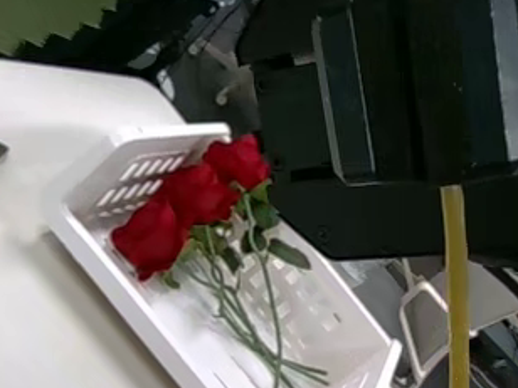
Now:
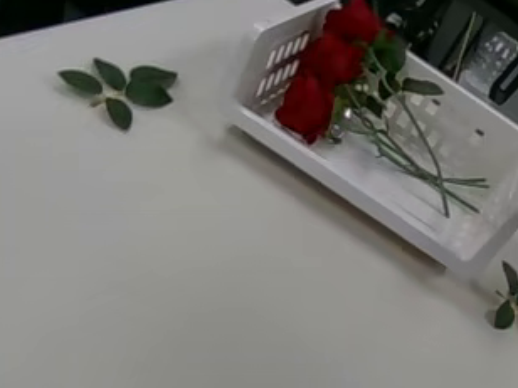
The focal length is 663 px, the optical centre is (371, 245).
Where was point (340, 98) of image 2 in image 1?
[195, 239]
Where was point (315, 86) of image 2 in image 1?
[170, 217]
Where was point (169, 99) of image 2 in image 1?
out of view
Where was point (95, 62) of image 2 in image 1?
out of view
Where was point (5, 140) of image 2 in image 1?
out of view
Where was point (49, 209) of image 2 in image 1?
out of view
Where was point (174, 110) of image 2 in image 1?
out of view
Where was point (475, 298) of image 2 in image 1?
out of view
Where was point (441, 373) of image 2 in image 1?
out of view
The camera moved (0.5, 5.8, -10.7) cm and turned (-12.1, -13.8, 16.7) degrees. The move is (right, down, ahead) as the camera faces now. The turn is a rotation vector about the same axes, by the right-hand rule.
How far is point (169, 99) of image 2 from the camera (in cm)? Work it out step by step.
In image 1: out of view, so can't triangulate
Depth ≈ 74.9 cm
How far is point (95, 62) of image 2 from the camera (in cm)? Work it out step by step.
In image 1: out of view, so can't triangulate
Depth ≈ 72.7 cm
